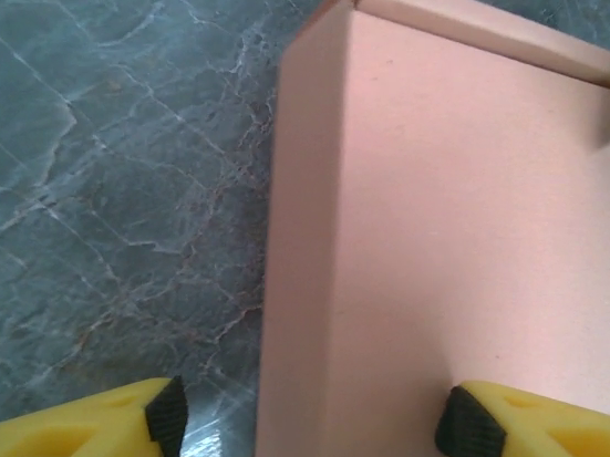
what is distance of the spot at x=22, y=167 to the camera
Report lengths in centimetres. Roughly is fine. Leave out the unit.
10
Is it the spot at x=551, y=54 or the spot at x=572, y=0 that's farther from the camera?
spot at x=572, y=0
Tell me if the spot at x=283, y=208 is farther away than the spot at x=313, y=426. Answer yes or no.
Yes
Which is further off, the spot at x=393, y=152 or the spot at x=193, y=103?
spot at x=193, y=103
